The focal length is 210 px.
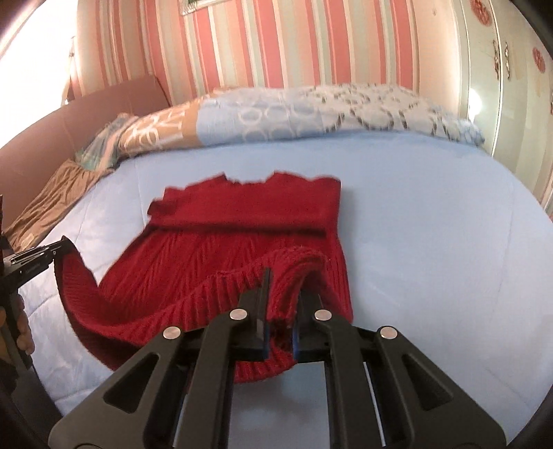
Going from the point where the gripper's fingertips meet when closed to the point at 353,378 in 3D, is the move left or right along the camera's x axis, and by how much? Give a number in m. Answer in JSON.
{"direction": "right", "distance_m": 0.021}

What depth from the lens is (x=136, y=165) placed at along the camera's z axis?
0.81m

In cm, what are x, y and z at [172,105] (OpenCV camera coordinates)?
(-97.7, -107.9, 162.1)

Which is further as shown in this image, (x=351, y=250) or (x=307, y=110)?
(x=307, y=110)

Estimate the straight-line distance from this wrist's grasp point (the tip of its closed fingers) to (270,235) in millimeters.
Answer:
216

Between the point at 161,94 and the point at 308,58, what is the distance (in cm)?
132.5

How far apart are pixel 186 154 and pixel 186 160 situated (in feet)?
0.25

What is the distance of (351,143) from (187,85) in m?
1.64

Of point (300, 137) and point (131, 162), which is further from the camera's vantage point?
point (131, 162)

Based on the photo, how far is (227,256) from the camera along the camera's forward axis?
318mm

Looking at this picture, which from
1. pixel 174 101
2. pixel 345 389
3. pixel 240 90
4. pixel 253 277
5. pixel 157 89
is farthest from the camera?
pixel 174 101

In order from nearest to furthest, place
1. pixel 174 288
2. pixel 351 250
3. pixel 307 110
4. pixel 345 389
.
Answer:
pixel 345 389, pixel 174 288, pixel 351 250, pixel 307 110

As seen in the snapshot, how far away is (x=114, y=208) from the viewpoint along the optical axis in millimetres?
527

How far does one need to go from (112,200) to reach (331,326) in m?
0.78

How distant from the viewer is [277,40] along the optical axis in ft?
3.86

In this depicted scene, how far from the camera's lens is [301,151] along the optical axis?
0.63 meters

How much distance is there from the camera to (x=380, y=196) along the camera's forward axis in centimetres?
40.5

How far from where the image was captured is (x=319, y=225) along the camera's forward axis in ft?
1.07

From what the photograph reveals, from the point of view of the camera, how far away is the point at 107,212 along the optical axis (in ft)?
1.68

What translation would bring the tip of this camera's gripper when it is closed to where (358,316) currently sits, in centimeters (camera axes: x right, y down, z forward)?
(9.8, 8.0, 9.5)

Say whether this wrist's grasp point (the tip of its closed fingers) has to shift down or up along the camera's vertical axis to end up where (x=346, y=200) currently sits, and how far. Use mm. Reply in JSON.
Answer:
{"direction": "up", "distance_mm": 77}

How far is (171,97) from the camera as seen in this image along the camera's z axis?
61.82 inches

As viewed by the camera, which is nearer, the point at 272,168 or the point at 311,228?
the point at 311,228

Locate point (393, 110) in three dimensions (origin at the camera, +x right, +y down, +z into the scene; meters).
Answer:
(0.449, -0.421, 0.647)

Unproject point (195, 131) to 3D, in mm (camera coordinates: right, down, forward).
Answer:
(-328, -361, 769)

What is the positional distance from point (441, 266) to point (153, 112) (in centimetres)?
202.2

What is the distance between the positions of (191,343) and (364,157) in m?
0.61
